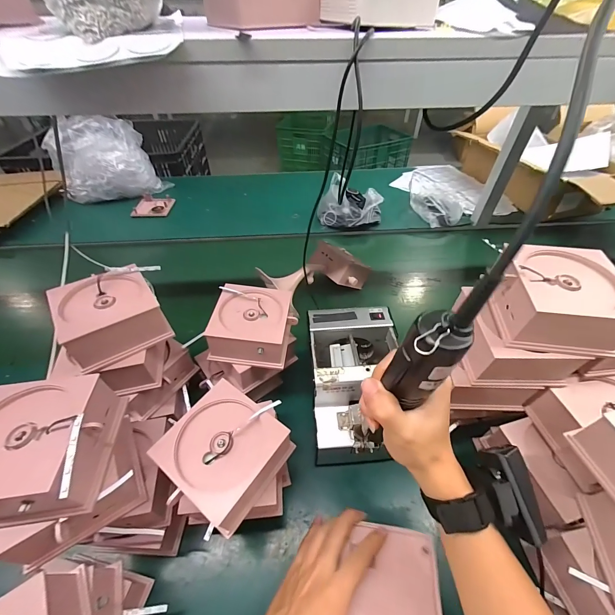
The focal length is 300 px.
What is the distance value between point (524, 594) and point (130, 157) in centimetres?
120.3

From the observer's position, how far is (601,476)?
28.0 cm

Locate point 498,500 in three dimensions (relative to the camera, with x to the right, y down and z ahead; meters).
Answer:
(0.161, 0.162, 0.253)

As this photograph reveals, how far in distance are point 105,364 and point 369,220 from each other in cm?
71.6

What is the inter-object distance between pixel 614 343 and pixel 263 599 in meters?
0.469

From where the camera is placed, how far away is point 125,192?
952mm

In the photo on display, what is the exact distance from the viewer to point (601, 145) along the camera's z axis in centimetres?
90.6

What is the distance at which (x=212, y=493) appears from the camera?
28.2cm

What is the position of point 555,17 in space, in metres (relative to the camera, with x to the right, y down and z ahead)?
(0.288, -0.338, 0.350)

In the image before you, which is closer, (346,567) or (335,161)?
(346,567)

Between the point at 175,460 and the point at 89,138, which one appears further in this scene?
the point at 89,138

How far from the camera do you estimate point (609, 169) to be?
881mm

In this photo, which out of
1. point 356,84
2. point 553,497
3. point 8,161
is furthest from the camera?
point 8,161

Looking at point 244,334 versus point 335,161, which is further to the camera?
point 335,161

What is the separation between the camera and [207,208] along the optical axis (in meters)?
0.983

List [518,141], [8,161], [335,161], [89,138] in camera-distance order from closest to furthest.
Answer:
[518,141] → [89,138] → [8,161] → [335,161]

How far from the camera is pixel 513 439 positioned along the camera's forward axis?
0.359 m

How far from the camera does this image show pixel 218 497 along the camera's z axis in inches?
10.99

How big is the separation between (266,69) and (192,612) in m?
0.604

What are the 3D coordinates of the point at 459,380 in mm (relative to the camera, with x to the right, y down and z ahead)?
(177, 85, 350)

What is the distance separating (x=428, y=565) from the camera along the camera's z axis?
32.6cm

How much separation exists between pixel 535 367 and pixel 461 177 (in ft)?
2.992
